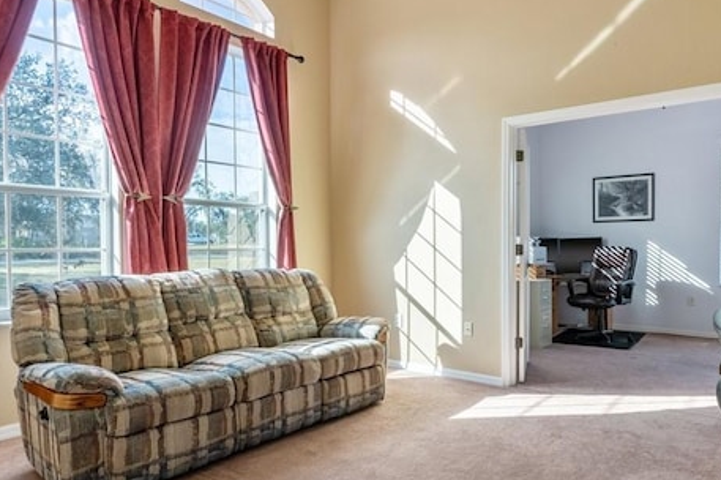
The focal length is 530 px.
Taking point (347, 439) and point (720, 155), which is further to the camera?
point (720, 155)

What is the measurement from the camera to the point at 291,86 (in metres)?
4.95

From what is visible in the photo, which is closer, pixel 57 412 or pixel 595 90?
pixel 57 412

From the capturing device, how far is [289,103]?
4.93 m

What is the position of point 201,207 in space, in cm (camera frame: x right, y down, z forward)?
(-124, -25, 433)

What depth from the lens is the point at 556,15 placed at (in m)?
3.88

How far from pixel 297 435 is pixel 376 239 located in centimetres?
221

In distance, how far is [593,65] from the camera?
12.1 feet

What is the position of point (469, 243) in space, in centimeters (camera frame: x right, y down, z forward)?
(89, 3, 428)

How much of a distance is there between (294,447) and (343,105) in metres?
3.32

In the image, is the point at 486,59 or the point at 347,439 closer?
the point at 347,439

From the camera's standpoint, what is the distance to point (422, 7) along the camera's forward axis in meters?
4.61

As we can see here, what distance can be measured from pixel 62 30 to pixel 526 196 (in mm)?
3441

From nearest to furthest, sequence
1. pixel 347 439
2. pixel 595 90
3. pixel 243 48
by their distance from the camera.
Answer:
pixel 347 439, pixel 595 90, pixel 243 48

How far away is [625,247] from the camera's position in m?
6.29

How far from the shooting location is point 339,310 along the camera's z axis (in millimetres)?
5193

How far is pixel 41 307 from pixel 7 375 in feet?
2.68

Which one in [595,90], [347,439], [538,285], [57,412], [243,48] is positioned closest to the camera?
[57,412]

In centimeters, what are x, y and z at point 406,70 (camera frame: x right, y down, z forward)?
(41, -148, 471)

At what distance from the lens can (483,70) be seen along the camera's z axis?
4247mm

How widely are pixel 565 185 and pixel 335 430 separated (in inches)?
201

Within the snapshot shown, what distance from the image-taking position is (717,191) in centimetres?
578

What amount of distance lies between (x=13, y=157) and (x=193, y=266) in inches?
53.8
